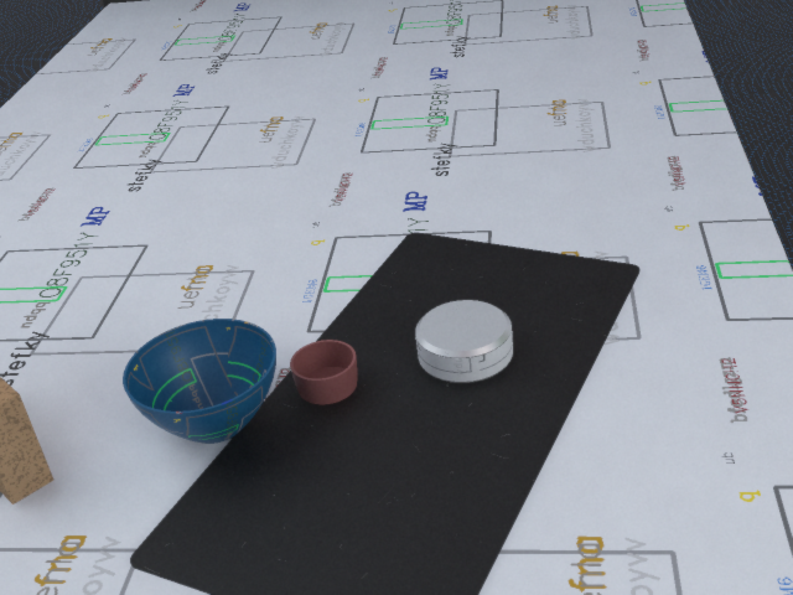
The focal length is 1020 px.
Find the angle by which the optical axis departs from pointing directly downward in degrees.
57 degrees
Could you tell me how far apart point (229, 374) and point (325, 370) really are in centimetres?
9 centimetres
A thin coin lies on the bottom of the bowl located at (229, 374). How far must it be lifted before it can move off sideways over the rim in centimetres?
6 centimetres
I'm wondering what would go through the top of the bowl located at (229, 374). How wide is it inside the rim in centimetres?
12 centimetres
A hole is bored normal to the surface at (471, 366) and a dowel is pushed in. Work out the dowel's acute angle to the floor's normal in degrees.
90 degrees
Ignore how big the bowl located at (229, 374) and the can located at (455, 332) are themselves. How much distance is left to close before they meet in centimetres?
13 centimetres
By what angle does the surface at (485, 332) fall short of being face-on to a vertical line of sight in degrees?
0 degrees
